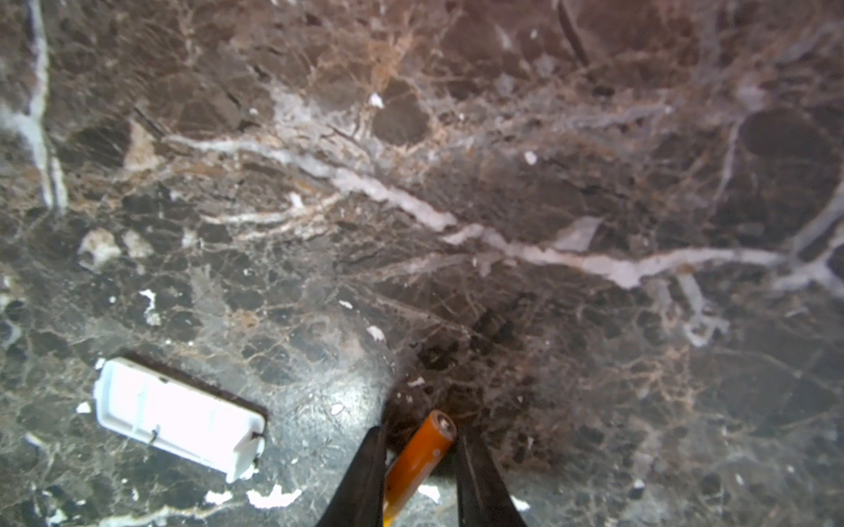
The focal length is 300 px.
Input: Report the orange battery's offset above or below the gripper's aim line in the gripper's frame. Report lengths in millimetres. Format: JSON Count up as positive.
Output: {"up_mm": -3}
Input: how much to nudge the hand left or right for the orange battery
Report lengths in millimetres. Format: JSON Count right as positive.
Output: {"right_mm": 1}
